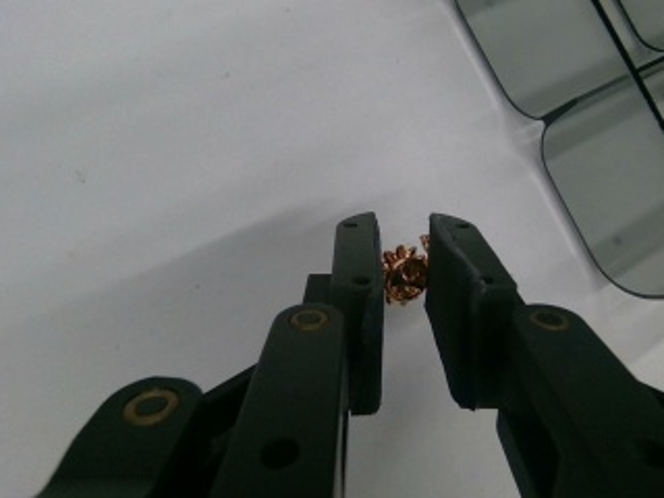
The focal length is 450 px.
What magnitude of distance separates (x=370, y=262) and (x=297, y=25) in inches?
3.48

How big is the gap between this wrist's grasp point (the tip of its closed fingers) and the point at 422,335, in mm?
31

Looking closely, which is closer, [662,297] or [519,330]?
[519,330]

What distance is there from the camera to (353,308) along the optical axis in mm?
78

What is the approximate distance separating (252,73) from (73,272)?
72 mm

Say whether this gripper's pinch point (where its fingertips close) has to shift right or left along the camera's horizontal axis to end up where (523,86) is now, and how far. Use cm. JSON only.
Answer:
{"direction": "right", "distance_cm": 3.9}

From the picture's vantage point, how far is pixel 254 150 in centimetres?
13.0

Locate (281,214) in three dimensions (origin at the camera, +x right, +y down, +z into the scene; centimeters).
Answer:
(-1.4, -1.0, 12.8)

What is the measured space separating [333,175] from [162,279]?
5.4 centimetres

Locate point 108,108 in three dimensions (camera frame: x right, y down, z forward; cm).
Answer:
(-5.9, -3.7, 12.6)

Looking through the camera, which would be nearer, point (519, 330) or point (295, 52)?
point (519, 330)

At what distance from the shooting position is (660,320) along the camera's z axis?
140 millimetres

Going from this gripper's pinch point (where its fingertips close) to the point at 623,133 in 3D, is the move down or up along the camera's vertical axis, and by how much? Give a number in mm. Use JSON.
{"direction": "up", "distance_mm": 31}

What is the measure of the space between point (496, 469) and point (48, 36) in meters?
0.173

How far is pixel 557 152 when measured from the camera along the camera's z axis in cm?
13.5

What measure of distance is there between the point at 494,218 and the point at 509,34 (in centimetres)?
5.5

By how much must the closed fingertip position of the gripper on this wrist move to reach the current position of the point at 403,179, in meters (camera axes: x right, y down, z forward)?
(0.002, -0.023, 0.024)

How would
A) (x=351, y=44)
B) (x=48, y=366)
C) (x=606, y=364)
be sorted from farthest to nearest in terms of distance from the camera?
(x=351, y=44) → (x=48, y=366) → (x=606, y=364)

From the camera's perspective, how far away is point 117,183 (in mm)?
123

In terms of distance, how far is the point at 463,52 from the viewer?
143 millimetres

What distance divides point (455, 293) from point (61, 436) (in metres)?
0.101

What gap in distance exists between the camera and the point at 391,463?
0.407 feet

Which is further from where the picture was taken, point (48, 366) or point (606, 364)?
point (48, 366)

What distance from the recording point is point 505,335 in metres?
0.075

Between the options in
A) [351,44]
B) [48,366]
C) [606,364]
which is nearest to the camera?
[606,364]

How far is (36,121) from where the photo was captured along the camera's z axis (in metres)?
0.123

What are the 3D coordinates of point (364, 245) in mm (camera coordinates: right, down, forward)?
(7, -1, 90)
